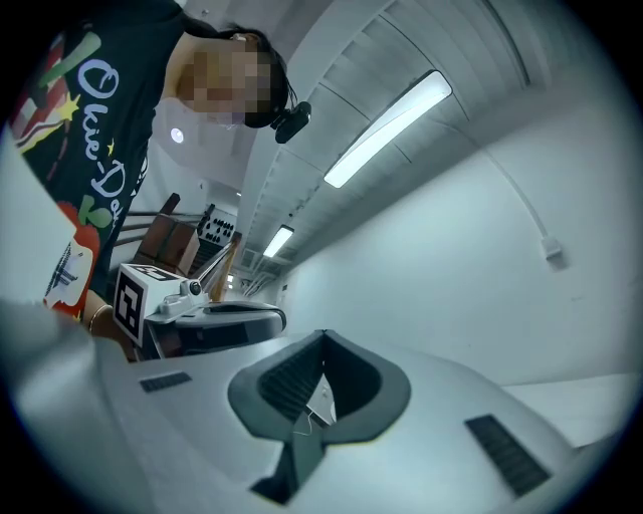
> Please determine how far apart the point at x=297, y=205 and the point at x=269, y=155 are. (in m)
It's about 0.926 meters.
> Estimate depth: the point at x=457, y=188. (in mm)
The depth is 828 millimeters.
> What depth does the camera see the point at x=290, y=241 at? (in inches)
The point at x=290, y=241 sits about 120.6 inches away.
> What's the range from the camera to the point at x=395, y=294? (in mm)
I'd estimate 1059 millimeters.
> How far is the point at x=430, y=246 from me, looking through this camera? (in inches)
36.7 inches from the camera.
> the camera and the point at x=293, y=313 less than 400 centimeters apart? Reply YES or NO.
YES
